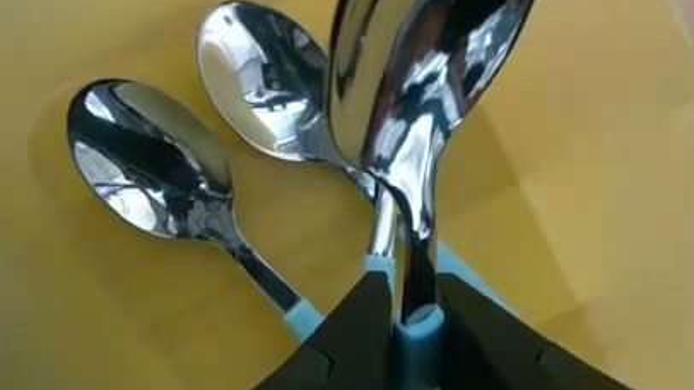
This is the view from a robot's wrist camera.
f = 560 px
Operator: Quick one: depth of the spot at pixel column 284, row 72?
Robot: 12.7 centimeters, roughly.
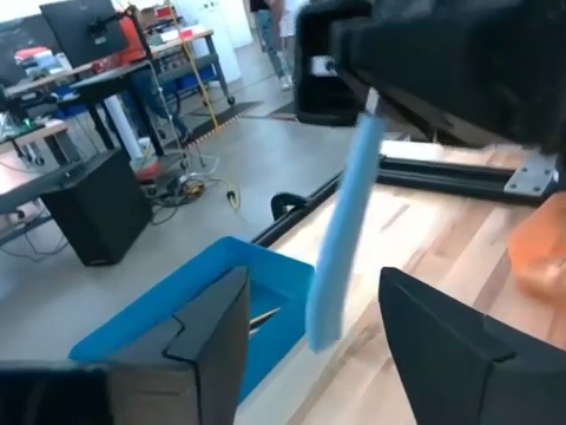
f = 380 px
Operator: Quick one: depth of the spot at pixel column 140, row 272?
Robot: 230.2 centimeters, roughly.
